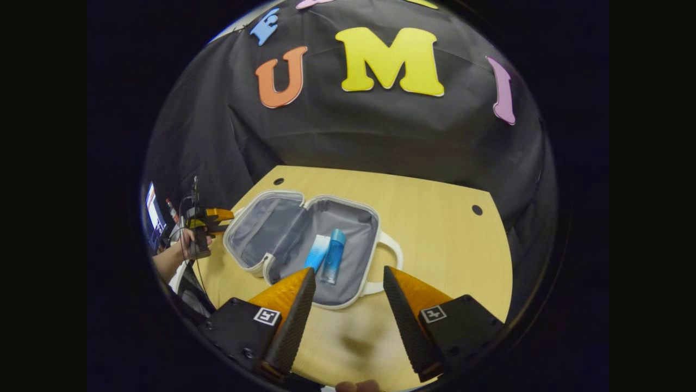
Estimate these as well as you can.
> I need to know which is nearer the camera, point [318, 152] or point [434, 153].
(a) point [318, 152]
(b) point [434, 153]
(b)
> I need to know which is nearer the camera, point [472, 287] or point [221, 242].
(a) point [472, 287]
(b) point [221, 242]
(a)
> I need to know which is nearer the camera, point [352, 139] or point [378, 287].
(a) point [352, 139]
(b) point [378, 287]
(b)
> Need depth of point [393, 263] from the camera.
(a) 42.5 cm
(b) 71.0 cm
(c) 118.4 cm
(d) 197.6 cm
(a)
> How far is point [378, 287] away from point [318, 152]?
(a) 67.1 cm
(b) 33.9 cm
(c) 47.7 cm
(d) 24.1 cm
(a)
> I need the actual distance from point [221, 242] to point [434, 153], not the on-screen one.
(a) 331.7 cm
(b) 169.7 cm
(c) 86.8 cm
(c)
